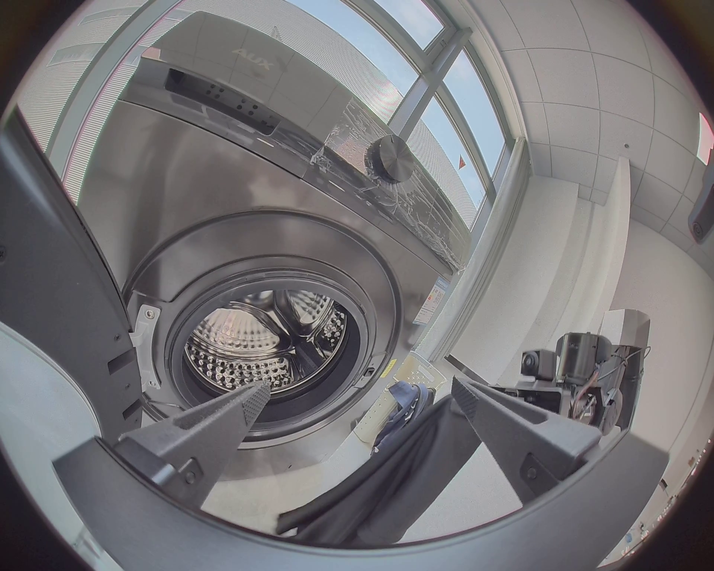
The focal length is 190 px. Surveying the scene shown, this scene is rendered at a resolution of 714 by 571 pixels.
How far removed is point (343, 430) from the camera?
0.441m

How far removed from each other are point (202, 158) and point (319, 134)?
0.109 meters

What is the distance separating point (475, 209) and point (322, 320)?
6.744 ft

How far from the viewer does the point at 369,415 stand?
2.188ft

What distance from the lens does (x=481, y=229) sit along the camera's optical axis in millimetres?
1794

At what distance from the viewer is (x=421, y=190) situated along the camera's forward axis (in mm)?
255

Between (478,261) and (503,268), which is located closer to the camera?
(478,261)

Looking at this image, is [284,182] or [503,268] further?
[503,268]

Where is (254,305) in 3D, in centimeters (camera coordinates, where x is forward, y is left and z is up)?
(49.0, 28.3, -5.7)

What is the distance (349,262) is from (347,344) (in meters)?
0.189

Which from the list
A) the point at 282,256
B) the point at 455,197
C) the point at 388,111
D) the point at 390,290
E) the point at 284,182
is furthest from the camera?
the point at 455,197

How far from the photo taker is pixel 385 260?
0.275 meters

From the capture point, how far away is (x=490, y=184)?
165.8cm

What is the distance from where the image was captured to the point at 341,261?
0.248 m

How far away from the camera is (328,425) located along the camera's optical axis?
0.389 m

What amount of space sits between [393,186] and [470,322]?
8.074 feet

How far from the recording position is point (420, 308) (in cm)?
37.6

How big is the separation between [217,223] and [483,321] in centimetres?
258.3

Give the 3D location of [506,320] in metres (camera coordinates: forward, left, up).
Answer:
(1.880, -1.741, -0.420)

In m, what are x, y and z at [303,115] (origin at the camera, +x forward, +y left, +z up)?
(0.138, 0.049, 0.157)

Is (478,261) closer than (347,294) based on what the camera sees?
No

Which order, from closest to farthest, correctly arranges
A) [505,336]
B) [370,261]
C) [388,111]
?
[370,261], [388,111], [505,336]

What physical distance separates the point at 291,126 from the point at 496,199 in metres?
2.252
